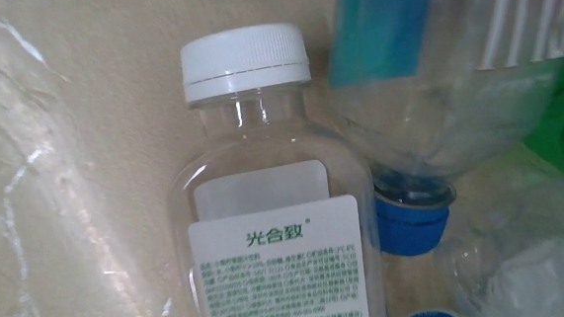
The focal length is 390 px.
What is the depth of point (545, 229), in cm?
12.0
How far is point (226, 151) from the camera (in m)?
0.12
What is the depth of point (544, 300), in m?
0.12
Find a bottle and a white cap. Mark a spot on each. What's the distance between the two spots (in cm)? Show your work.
Bottle: at (273, 213), depth: about 11.6 cm
White cap: at (244, 58), depth: about 10.7 cm
Offset across the image: about 4.4 cm
Depth offset = 11.6 - 10.7 = 0.9 cm
Straight-line distance = sqrt(offset across the image^2 + depth offset^2) = sqrt(4.4^2 + 0.9^2) = 4.5 cm
